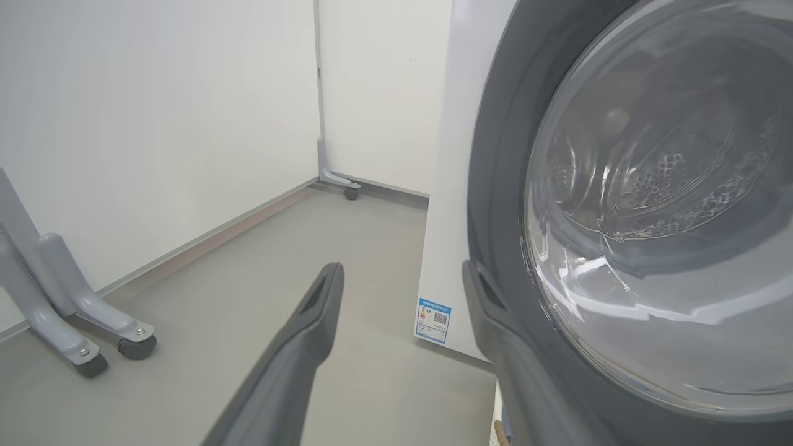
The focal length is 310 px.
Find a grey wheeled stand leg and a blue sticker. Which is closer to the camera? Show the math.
Grey wheeled stand leg: at (81, 337), depth ~ 51.3 cm
Blue sticker: at (433, 318), depth ~ 56.5 cm
Compare the depths: 51.3 < 56.5
Closer: grey wheeled stand leg
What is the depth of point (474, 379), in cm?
55.4
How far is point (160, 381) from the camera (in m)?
0.517
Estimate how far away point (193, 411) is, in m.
0.480
